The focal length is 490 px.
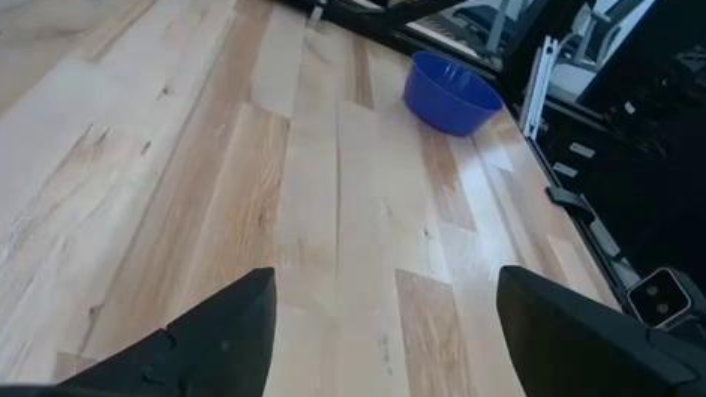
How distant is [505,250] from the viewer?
42.2 centimetres

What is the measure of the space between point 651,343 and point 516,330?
0.102ft

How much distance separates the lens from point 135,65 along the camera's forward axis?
1.284 feet

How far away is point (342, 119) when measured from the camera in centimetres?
47.4

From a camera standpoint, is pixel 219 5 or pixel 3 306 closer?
pixel 3 306

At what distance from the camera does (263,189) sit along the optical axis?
34.3 cm

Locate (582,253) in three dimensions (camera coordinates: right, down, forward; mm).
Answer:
(227, 55, 480)

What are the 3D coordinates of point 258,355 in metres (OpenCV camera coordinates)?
(-0.018, 0.029, 0.090)

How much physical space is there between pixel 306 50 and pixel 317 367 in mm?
411

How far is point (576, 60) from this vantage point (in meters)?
3.321

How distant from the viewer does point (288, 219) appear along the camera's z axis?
330 millimetres

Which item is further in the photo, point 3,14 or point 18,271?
point 3,14

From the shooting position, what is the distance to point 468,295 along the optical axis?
353 mm

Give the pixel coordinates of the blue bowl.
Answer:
[454, 92]

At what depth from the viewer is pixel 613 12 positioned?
320.5 cm

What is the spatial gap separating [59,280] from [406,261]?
0.715 ft

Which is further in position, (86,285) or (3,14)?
(3,14)

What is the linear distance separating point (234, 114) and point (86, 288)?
0.205 metres
